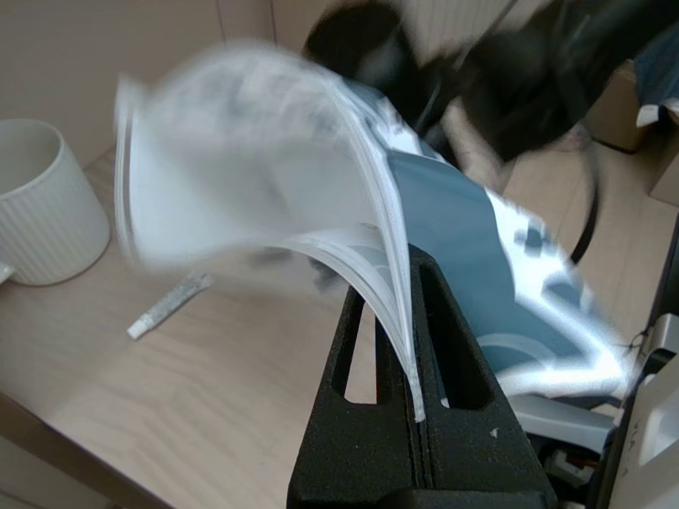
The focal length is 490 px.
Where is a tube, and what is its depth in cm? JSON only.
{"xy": [169, 306], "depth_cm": 37.2}
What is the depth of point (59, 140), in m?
0.36
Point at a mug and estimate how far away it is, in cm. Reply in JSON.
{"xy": [14, 204], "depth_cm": 32.9}
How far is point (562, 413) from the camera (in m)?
0.84
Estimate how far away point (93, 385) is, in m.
0.34
